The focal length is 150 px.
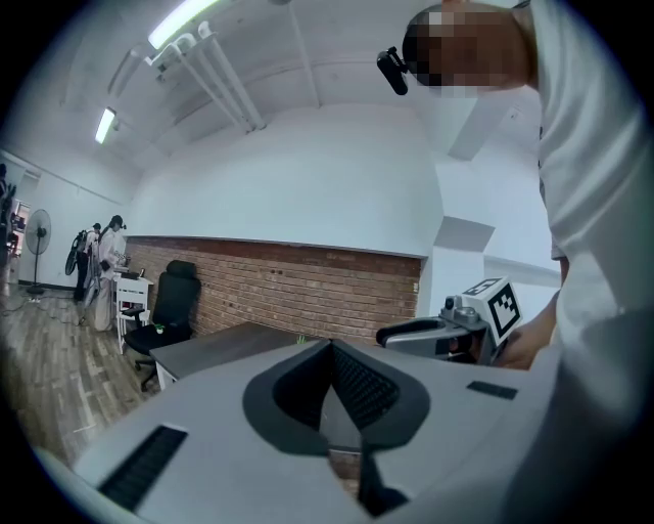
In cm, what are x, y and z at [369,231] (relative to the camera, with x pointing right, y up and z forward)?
(28.9, 21.3, 102.5)

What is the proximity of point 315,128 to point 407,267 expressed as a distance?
5.205ft

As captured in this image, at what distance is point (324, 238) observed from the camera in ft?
3.502

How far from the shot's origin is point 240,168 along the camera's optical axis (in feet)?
4.399

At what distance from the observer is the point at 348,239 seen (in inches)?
40.91

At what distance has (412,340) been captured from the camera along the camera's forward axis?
158mm

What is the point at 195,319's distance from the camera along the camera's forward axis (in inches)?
52.46

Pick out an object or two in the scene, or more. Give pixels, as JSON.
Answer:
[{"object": "black office chair", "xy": [173, 302]}]

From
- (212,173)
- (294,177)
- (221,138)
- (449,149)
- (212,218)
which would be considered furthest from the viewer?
(221,138)

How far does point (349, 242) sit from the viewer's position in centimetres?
103.6

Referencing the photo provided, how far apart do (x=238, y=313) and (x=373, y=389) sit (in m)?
1.498

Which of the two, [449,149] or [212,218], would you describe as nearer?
[449,149]

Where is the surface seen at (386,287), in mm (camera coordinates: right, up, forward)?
(438, -179, 1085)

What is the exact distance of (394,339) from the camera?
0.168 meters

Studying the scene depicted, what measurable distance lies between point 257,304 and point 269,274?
28.1cm

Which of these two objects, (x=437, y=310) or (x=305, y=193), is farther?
(x=305, y=193)

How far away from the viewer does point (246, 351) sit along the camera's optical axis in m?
0.696

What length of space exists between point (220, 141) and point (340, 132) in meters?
1.709
